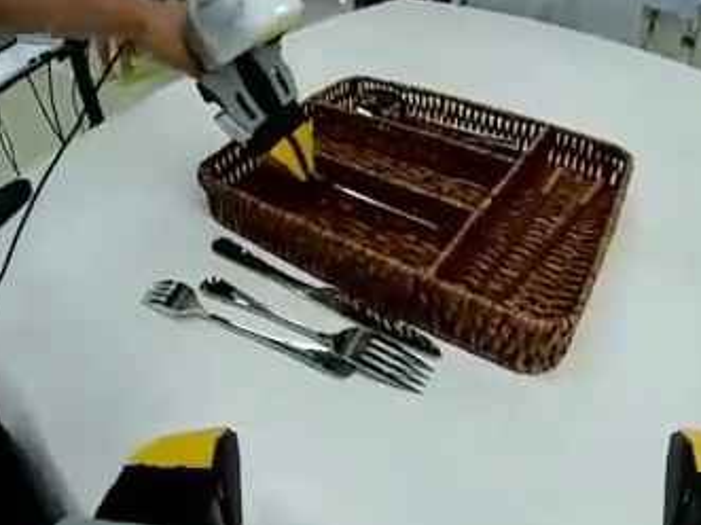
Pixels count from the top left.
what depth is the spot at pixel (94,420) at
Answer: 28.5 cm.
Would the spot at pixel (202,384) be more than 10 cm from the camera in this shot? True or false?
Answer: True.
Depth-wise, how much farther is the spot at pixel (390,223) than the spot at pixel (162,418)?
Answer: 10.4 cm.
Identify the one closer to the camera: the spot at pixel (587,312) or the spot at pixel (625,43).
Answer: The spot at pixel (587,312).
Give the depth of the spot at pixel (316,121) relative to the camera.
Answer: 50.5 cm.
